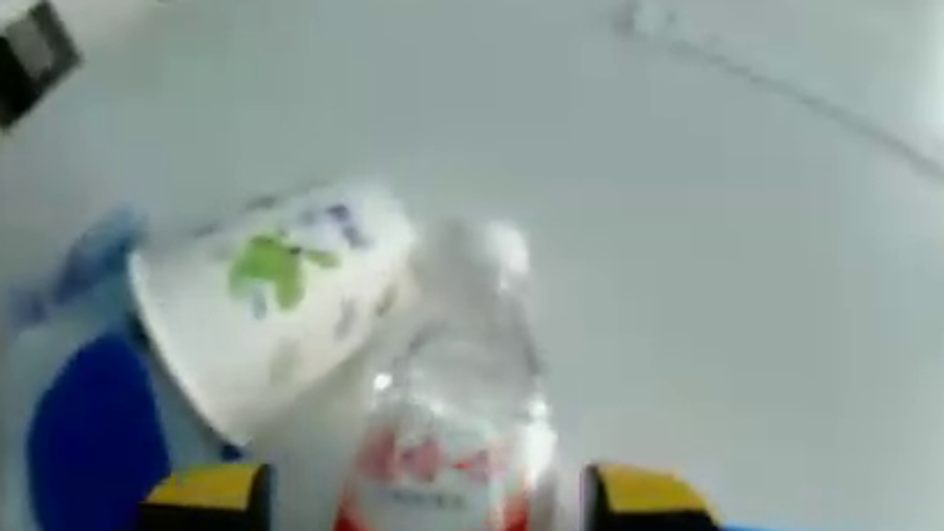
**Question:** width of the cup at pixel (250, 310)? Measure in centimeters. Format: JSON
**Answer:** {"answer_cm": 5.4}

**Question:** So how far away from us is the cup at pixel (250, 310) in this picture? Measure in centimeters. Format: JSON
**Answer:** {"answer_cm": 12.7}

